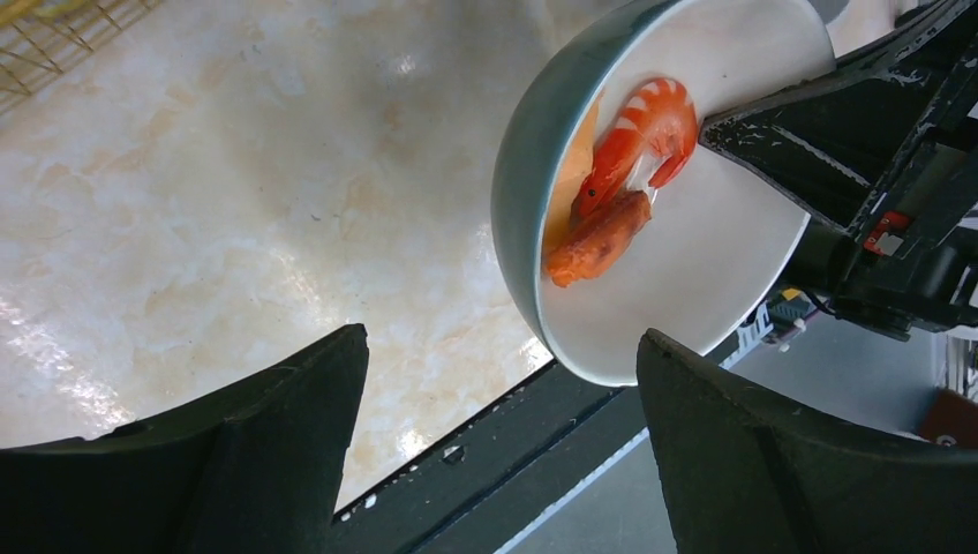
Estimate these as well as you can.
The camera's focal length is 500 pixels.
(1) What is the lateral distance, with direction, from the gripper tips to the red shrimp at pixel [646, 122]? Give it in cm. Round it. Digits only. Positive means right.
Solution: 7
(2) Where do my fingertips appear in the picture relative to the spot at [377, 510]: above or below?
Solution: above
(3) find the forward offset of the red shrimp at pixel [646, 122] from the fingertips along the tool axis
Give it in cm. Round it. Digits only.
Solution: 11
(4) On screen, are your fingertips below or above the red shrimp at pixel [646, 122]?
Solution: below
